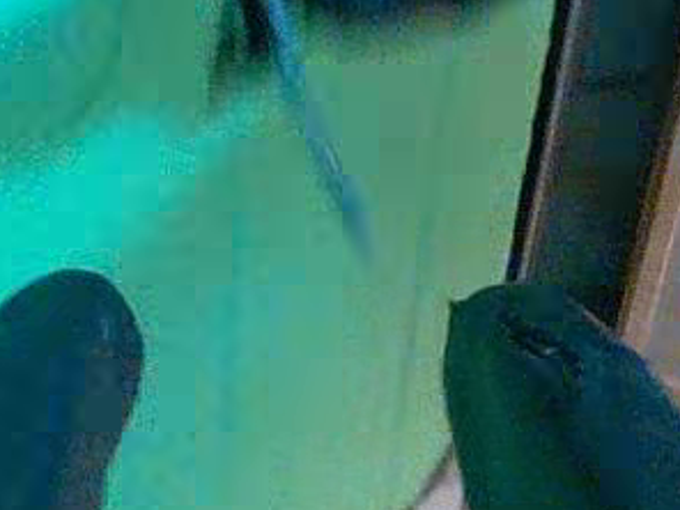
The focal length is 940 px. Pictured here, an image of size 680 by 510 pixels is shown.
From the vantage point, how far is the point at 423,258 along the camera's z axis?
17.14 inches

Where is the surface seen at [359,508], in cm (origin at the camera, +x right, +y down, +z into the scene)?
(0.9, 12.9, 48.0)

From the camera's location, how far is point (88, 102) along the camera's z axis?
0.25 meters

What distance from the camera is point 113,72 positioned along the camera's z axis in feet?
0.84

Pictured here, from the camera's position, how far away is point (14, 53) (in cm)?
22.9

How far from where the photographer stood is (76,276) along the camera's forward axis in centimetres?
10.1

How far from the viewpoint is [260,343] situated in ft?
1.16

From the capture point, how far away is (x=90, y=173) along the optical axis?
0.26m

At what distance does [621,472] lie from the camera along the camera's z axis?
7.1 cm

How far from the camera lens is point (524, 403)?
0.273ft

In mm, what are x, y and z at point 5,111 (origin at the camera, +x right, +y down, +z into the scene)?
(-86, -37, 233)
